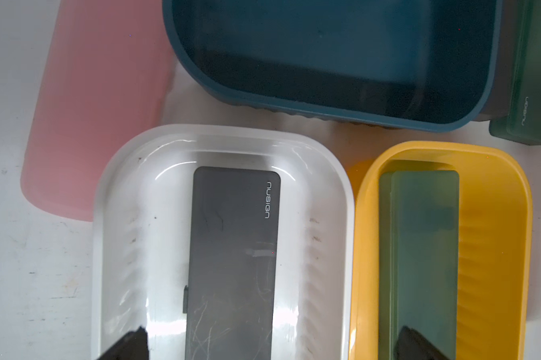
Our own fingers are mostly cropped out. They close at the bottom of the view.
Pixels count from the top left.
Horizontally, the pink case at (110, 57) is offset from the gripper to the left.
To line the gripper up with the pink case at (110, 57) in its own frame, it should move 118mm to the left and 80mm up.
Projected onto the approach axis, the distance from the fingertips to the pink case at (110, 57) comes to 153mm.
